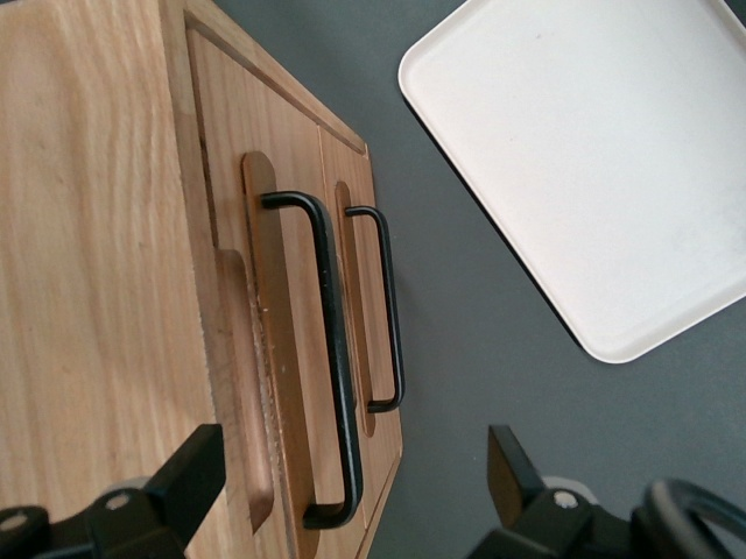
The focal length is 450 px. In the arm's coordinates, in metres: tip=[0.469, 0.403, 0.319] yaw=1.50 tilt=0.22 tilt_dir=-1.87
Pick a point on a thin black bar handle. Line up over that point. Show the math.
Thin black bar handle: pixel (322, 517)
Where the gripper would land: (437, 304)
Offset right in the picture: about -0.032 m
Offset up in the picture: about -0.069 m
Picture right, in the arm's axes = (cos(yaw), sin(yaw)) = (cos(1.50), sin(1.50)) = (0.071, 0.997)
Picture up, in the arm's axes = (-sin(yaw), cos(yaw)) = (-0.997, 0.071)
Move = offset right * picture right + offset up * picture up = -0.032 * (0.071, 0.997) + (-0.069) * (-0.997, 0.071) = (0.067, -0.037) m
Goal = tip + move = (0.469, 0.403) + (0.067, -0.037) = (0.536, 0.366) m
Distance to move = sqrt(0.067^2 + (-0.037)^2) = 0.077 m
Lined up before the move (within 0.02 m)? 0.077 >= 0.02, so no
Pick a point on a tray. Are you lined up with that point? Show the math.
Tray: pixel (589, 117)
Where the gripper would land: (437, 304)
Offset right in the picture: about 0.148 m
Offset up in the picture: about 0.184 m
Picture right, in the arm's axes = (cos(yaw), sin(yaw)) = (cos(1.50), sin(1.50)) = (0.071, 0.997)
Picture up, in the arm's axes = (-sin(yaw), cos(yaw)) = (-0.997, 0.071)
Move = offset right * picture right + offset up * picture up = 0.148 * (0.071, 0.997) + 0.184 * (-0.997, 0.071) = (-0.173, 0.161) m
Goal = tip + move = (0.469, 0.403) + (-0.173, 0.161) = (0.296, 0.564) m
Distance to move = sqrt((-0.173)^2 + 0.161^2) = 0.236 m
Lined up (within 0.02 m)? 0.236 >= 0.02, so no
